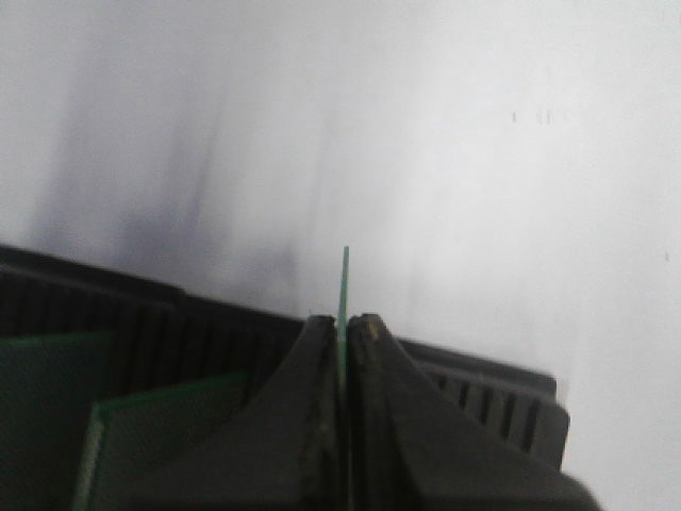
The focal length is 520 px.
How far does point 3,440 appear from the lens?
0.536 feet

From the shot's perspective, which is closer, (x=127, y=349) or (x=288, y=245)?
(x=127, y=349)

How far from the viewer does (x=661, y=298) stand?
25.2 centimetres

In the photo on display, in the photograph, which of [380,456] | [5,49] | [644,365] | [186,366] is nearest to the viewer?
[380,456]

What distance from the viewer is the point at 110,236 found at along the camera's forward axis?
0.839 ft

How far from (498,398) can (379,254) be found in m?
0.084

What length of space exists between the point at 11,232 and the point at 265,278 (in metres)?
0.125

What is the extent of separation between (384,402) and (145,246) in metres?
0.201

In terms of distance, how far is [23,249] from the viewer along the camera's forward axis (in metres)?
0.254

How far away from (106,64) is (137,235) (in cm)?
9.0

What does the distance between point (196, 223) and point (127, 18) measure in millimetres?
113

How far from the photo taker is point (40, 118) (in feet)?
0.865

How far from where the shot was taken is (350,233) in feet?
0.844

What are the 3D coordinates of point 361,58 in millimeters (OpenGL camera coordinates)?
(10, 90, -270)

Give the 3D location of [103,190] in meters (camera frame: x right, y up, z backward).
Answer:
(-0.117, 0.021, -0.259)

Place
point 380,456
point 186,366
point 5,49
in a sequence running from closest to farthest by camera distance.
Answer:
1. point 380,456
2. point 186,366
3. point 5,49

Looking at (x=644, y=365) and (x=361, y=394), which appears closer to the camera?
(x=361, y=394)

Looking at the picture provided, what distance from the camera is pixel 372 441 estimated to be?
0.083 meters

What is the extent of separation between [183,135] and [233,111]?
2.8 centimetres

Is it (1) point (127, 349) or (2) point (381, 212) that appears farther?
(2) point (381, 212)

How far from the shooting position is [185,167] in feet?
0.856

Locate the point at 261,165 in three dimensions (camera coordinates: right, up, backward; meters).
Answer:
(-0.040, 0.033, -0.262)

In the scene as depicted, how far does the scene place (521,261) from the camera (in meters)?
0.255
